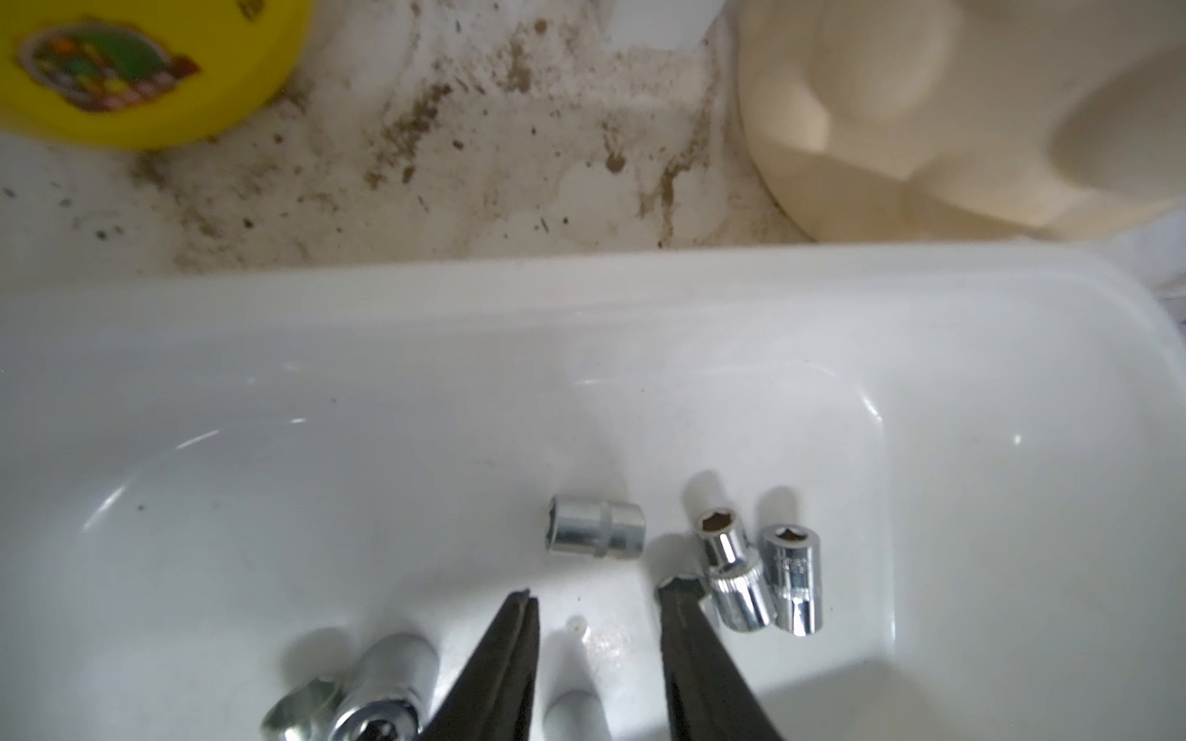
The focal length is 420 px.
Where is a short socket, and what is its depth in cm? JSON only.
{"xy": [594, 526], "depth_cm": 11.6}
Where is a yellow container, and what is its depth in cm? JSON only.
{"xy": [128, 69], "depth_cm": 5.8}
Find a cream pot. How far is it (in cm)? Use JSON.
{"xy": [900, 128], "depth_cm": 7.4}
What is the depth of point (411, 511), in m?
0.105
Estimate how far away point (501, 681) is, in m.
0.068
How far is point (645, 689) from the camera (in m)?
0.124
